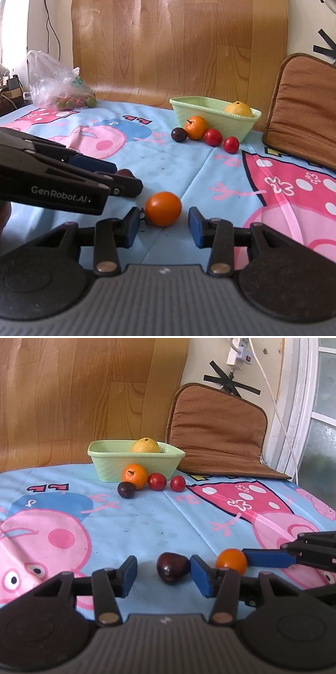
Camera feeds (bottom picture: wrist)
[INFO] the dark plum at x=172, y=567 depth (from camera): 14.2 centimeters
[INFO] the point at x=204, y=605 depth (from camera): 13.7 centimeters
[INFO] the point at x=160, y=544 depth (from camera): 19.3 centimeters
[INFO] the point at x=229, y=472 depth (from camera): 40.5 centimeters
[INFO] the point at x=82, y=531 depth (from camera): 19.3 centimeters
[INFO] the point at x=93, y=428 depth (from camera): 41.8 centimeters
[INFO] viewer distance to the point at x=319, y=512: 33.0 centimeters
